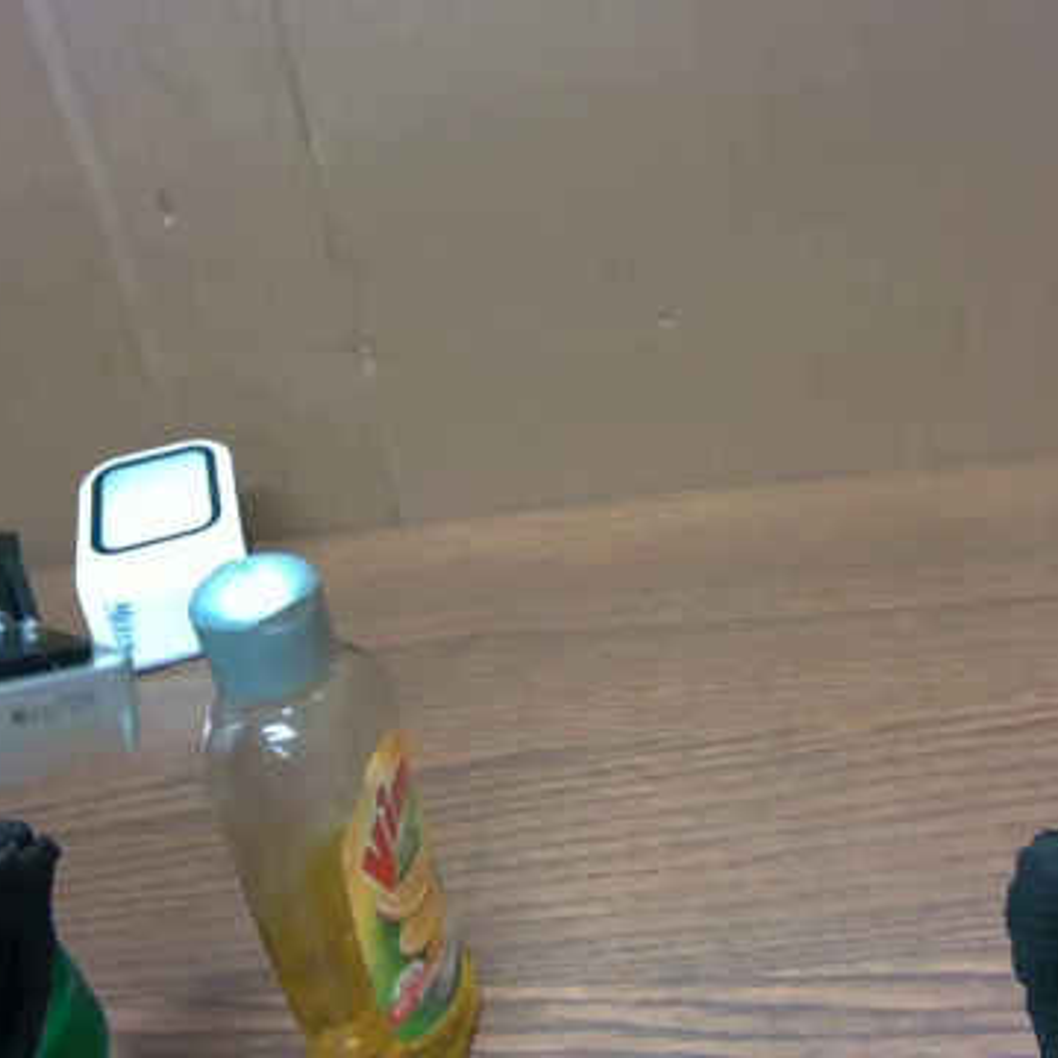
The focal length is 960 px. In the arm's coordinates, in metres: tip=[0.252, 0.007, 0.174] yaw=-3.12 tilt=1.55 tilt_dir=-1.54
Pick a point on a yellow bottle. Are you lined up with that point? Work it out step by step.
Yellow bottle: pixel (307, 745)
Where the gripper would land if lowered straight down: below the image
Offset right in the image ≈ -0.072 m
Offset up in the image ≈ 0.112 m
Image right, in the arm's axes = (cos(yaw), sin(yaw)) = (cos(-3.12), sin(-3.12)) = (-1.000, -0.022)
Image up, in the arm's axes = (-sin(yaw), cos(yaw)) = (0.022, -1.000)
Move = offset right × image right + offset up × image up = -0.072 × (-1.000, -0.022) + 0.112 × (0.022, -1.000) = (0.074, -0.110) m
Target = tip + move = (0.252, 0.007) + (0.074, -0.110) = (0.326, -0.103) m
Distance to move = √(0.074² + (-0.110)²) = 0.133 m
Lined up (within 0.02 m)? 0.133 ≥ 0.02, so no
